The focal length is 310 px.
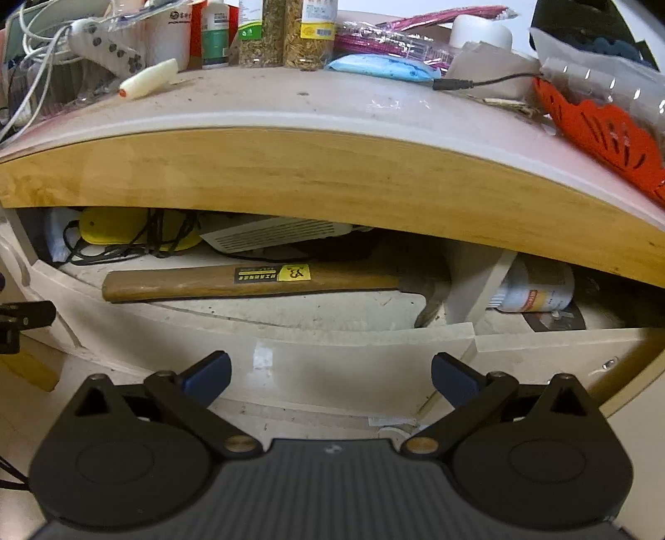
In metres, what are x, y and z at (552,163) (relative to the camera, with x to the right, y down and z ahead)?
(0.122, -0.064, 0.128)

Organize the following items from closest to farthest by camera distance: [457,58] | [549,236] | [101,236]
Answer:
1. [549,236]
2. [457,58]
3. [101,236]

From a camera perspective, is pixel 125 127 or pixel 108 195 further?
pixel 108 195

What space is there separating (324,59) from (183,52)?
21.7 centimetres

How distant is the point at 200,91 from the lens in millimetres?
174

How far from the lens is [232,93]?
161mm

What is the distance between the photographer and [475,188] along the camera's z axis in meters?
0.135

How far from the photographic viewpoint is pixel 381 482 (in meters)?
0.045

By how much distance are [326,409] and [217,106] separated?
329mm

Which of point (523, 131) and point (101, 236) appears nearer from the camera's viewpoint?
point (523, 131)

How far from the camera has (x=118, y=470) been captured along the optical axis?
0.130ft

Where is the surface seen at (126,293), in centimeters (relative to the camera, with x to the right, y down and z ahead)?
(-18.6, 1.2, 24.0)

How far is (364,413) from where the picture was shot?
0.342 metres

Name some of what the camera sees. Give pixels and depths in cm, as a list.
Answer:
- wooden-handled hammer (249, 280): 25.6 cm

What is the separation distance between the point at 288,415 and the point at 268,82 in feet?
1.247

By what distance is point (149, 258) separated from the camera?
11.85 inches

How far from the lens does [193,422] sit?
6.2cm

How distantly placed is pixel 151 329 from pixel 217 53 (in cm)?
35.6
